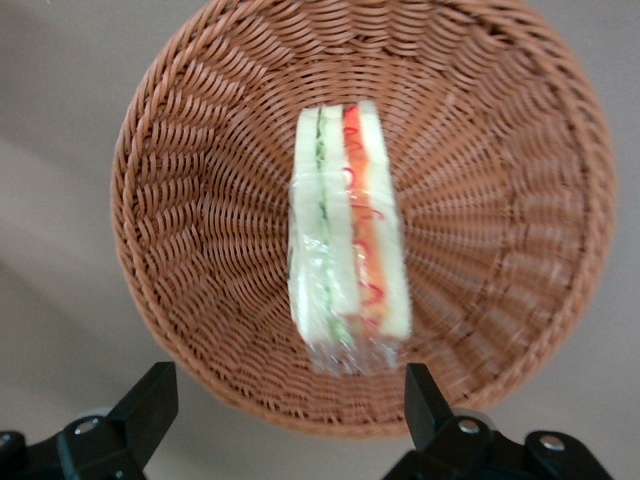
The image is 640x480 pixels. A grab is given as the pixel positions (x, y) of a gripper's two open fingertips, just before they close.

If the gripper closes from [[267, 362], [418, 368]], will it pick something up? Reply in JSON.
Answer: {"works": false, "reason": "slips"}

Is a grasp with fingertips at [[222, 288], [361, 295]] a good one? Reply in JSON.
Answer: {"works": false, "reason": "finger_hits_object"}

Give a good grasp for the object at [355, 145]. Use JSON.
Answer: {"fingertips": [[275, 248], [420, 258]]}

